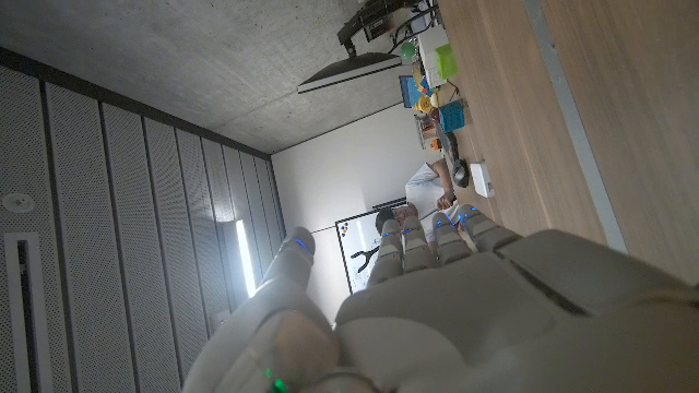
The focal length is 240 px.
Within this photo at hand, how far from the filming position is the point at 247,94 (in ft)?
5.371

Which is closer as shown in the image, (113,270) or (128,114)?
(113,270)

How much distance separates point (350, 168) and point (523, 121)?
215.4 centimetres

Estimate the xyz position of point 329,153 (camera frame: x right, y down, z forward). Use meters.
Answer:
(-0.217, -0.518, 2.467)

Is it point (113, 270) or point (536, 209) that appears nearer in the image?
point (536, 209)

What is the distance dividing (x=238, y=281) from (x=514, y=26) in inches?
76.33

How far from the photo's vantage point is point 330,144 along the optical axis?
2.468 m

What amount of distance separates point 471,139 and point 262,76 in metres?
1.368

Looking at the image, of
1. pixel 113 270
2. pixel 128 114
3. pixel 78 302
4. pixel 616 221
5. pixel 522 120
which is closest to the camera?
pixel 616 221

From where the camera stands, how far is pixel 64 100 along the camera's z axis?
1126mm

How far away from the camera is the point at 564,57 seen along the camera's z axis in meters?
0.197

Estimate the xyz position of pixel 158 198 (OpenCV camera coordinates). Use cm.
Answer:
(-113.5, -5.7, 143.3)

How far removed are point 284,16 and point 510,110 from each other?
1.253 meters

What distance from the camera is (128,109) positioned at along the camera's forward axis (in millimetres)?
1394

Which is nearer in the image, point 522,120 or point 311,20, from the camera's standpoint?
point 522,120

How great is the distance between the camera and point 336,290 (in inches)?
92.40

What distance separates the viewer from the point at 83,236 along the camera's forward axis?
1.070m

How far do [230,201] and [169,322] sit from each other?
90.4 centimetres

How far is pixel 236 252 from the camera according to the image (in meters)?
1.795

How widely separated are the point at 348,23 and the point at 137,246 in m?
1.422

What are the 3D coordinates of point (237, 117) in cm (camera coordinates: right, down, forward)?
(-87.2, -64.8, 186.6)

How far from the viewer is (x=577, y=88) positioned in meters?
0.192

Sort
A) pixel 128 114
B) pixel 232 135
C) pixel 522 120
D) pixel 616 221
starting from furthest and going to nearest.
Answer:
pixel 232 135 > pixel 128 114 > pixel 522 120 > pixel 616 221
